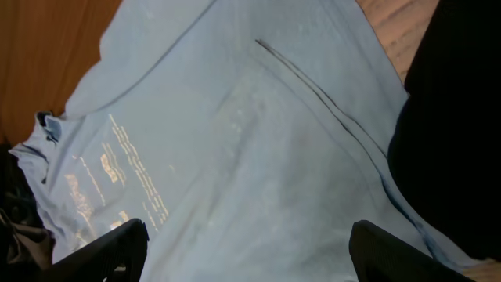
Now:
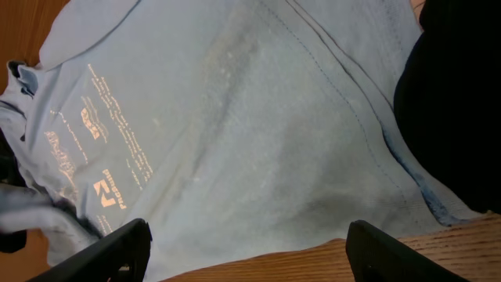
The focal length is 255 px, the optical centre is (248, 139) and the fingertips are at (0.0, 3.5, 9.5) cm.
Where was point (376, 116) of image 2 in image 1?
[375, 167]
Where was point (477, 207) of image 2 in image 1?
[476, 255]
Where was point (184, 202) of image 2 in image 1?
[199, 245]
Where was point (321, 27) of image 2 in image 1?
[320, 89]
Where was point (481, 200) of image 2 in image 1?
[481, 247]
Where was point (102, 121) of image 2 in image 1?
[121, 166]
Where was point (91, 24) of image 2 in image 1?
[114, 82]
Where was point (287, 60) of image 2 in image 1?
[292, 117]
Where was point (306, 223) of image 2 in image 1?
[318, 267]
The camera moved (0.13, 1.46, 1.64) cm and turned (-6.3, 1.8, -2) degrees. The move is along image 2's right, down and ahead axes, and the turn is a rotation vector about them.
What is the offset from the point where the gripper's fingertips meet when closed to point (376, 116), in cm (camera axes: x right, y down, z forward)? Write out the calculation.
Same point in image 1: (375, 167)
Lens distortion: small
With the camera's turn undone = (375, 167) rotated by (6.3, -1.8, 2) degrees = (364, 143)
Parallax in y = 143 - 116 = 27 px
Pixels from centre = 143 - 139 = 4 px
Depth = (focal length × move down - pixels from centre × move ahead) / parallax = (255 × 1.46 - 4 × 1.64) / 27 = (372.3 - 6.56) / 27 = 365.74 / 27 = 13.5 cm
Right of the camera = (x - centre x) × depth / focal length = (376 - 248) × 13.5 / 255 = 6.8 cm
Down from the camera = (y - centre y) × depth / focal length = (116 - 139) × 13.5 / 255 = -1.2 cm
Offset = (right, down, depth) - fingertips = (6.8, -1.2, 13.5) - (0.0, 3.5, 9.5) = (6.8, -4.7, 4.0) cm
Between the fingers? no
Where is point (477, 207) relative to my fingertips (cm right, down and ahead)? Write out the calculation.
Same point in image 1: (476, 255)
Lens distortion: small
With the camera's turn undone = (476, 255) rotated by (6.3, -1.8, 2) degrees = (449, 227)
Parallax in x = 449 - 477 = -28 px
Pixels from centre = 449 - 248 = 201 px
Depth = (focal length × move right - pixels from centre × move ahead) / parallax = (255 × 0.13 - 201 × 1.64) / (-28) = (33.15 - 329.64) / (-28) = -296.49 / (-28) = 10.6 cm
Right of the camera = (x - centre x) × depth / focal length = (477 - 248) × 10.6 / 255 = 9.5 cm
Down from the camera = (y - centre y) × depth / focal length = (207 - 139) × 10.6 / 255 = 2.8 cm
Offset = (right, down, depth) - fingertips = (9.5, 2.8, 10.6) - (0.0, 3.5, 9.5) = (9.5, -0.7, 1.1) cm
Between the fingers? no
